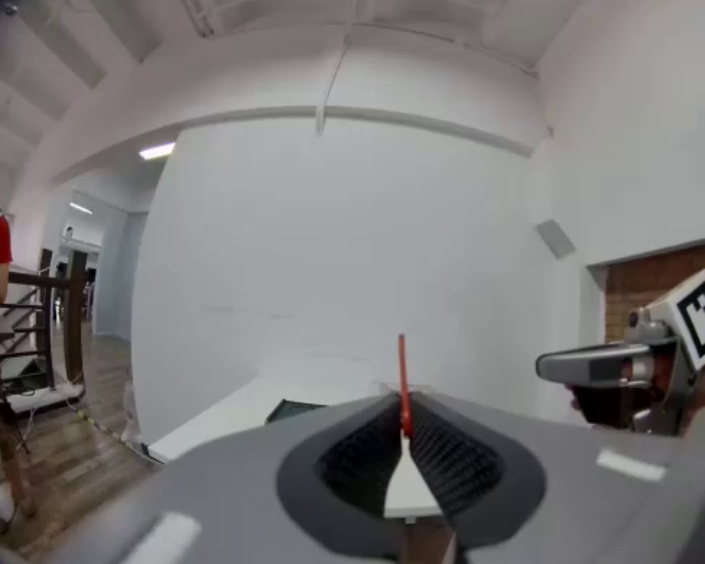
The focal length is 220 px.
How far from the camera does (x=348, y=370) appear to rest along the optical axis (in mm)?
889

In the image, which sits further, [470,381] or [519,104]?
[519,104]

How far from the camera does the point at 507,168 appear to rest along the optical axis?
95.8 centimetres

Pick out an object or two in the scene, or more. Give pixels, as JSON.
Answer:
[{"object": "box", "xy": [302, 412]}, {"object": "red stick", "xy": [403, 381]}]

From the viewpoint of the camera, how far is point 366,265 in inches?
37.03

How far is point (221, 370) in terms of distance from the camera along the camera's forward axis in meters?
0.93

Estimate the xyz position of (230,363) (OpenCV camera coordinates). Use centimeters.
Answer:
(-56.6, 36.2, 92.7)

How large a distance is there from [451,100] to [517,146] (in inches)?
18.77

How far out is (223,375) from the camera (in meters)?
0.92

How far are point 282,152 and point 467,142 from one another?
0.99 metres

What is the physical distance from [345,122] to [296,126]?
0.27 m

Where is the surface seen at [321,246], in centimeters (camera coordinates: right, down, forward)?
(-13.7, -15.5, 96.3)

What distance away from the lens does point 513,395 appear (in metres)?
0.80

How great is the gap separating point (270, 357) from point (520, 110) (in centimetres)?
202.6

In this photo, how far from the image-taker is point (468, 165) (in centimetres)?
97.3

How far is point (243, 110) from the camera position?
1.05m
